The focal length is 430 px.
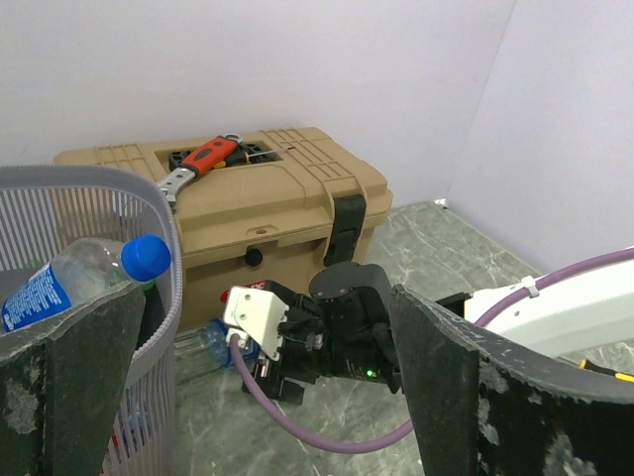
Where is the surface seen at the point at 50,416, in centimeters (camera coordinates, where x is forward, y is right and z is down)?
(8.5, -5.7, 3.8)

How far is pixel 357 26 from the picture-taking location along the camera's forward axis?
71.0 cm

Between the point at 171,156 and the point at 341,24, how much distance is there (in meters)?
0.352

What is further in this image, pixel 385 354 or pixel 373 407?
pixel 373 407

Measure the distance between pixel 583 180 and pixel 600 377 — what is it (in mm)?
867

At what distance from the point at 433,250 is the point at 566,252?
9.95 inches

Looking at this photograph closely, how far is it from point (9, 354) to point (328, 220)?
0.499 m

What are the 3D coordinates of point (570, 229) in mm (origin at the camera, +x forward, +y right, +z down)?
(854, 482, -16)

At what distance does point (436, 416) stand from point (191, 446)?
0.445 meters

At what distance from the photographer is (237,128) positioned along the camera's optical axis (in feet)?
2.281

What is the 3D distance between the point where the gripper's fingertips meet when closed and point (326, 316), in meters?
0.245

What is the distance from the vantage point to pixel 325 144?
68.9cm

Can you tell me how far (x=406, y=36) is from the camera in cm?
77.0

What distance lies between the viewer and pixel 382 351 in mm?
394

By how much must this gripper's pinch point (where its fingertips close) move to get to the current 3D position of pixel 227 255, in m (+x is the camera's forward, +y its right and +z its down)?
(0.360, -0.090, 0.002)

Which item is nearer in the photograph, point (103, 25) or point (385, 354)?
point (385, 354)

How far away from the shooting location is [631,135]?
741mm

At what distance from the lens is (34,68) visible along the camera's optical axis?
1.651 feet

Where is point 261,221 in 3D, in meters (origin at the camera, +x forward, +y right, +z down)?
(0.530, -0.070, -0.020)

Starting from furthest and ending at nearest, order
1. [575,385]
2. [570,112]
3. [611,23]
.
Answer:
[570,112] > [611,23] > [575,385]

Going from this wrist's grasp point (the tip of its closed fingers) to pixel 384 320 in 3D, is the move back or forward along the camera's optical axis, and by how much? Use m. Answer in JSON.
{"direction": "forward", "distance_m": 0.236}

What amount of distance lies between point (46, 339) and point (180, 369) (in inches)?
19.58

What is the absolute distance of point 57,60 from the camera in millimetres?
513

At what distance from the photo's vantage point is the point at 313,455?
0.488 m

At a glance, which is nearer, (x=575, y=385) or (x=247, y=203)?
(x=575, y=385)

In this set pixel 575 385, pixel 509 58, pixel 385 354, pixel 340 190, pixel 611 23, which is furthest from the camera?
pixel 509 58

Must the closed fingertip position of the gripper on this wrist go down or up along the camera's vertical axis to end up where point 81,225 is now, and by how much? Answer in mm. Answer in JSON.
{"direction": "up", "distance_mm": 30}
